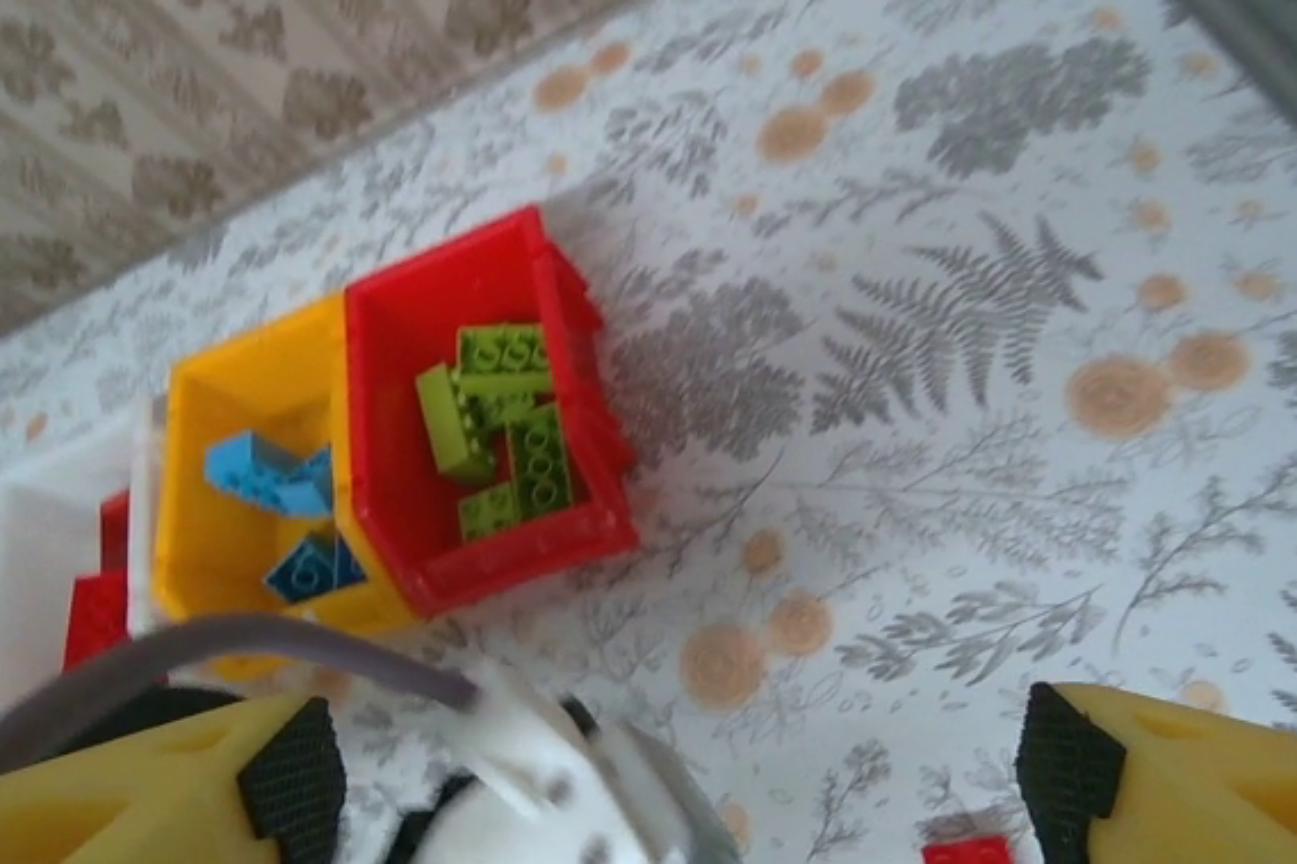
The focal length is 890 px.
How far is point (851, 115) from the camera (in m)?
0.517
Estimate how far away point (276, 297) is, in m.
0.625
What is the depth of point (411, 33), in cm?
63.6
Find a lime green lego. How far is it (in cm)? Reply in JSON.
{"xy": [461, 454], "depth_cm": 46.7}
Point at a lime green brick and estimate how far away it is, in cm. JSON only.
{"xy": [491, 511], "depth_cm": 46.1}
